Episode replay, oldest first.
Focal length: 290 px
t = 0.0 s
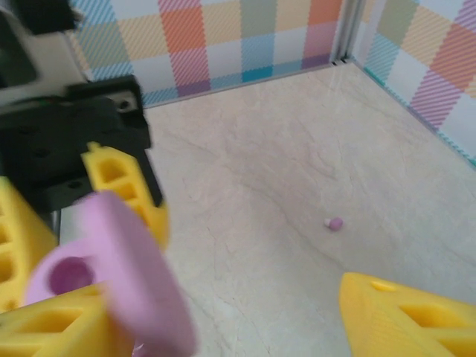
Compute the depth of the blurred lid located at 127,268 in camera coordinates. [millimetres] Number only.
72
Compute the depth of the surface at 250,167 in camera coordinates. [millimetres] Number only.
537
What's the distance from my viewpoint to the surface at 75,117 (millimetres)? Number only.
132
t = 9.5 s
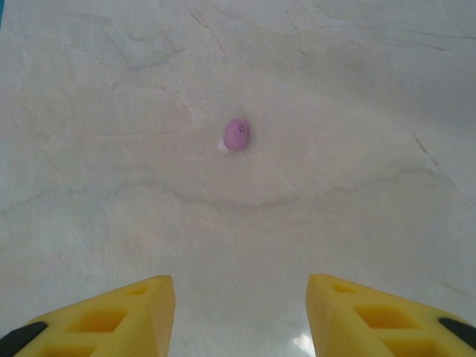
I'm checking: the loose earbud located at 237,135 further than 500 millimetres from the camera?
no
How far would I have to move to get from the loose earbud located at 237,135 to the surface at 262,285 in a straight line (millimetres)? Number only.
108
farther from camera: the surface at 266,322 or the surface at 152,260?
surface at 152,260
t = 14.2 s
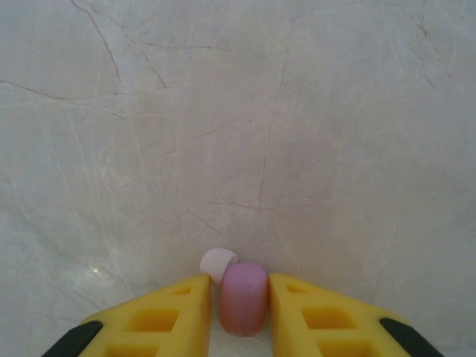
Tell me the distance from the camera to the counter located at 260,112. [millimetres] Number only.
94
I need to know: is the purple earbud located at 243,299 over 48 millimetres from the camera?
yes
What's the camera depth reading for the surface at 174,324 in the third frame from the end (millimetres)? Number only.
73
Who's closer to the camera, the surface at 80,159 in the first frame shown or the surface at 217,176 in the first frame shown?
surface at 80,159 in the first frame shown
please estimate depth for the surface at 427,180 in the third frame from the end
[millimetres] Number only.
501
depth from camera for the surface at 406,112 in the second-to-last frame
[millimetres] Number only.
163
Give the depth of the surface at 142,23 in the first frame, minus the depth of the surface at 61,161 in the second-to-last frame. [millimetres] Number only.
273
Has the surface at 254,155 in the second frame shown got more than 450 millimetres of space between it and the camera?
no
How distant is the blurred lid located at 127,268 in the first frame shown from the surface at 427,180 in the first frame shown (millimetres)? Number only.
561
